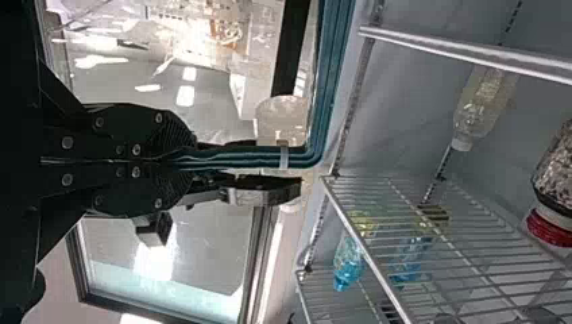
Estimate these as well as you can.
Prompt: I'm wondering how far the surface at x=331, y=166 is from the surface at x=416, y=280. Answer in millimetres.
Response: 288 millimetres.

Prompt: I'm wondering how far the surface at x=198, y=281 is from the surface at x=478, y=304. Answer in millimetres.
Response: 692 millimetres.

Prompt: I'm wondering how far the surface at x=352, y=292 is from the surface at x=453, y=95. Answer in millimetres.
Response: 565 millimetres.

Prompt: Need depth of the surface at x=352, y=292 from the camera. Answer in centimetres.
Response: 80.6 centimetres.

